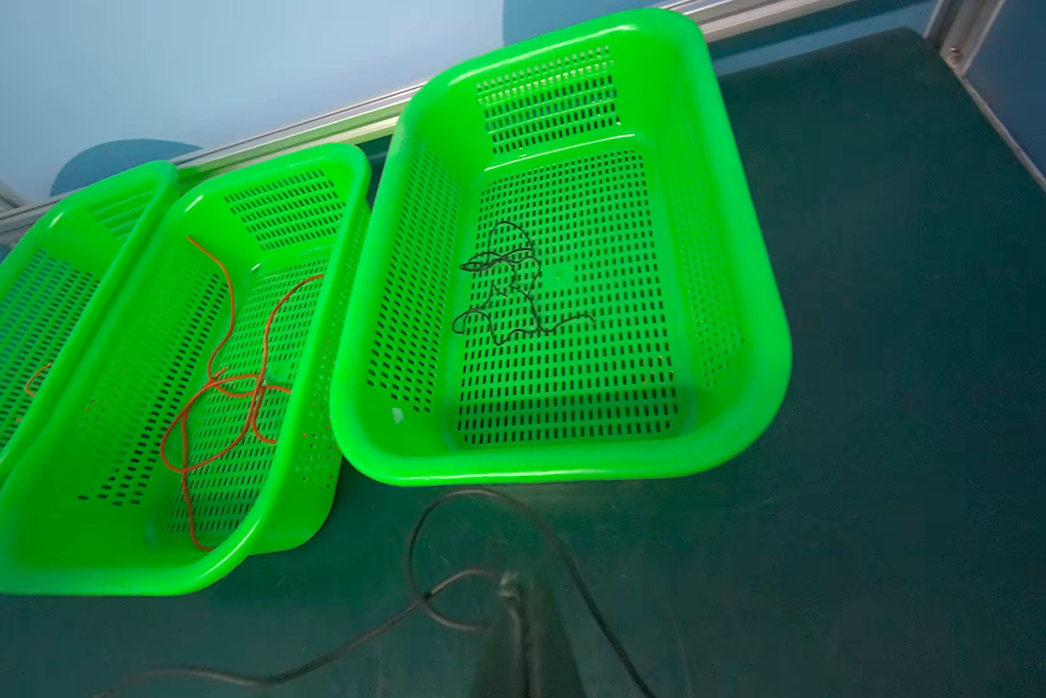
1. Looking at the green perforated plastic basket at x=566, y=339, how wide is it? No need to be exact.
roughly 275 millimeters
2. What's the camera's distance to the green perforated plastic basket at x=566, y=339? No need to be exact.
roughly 362 millimeters
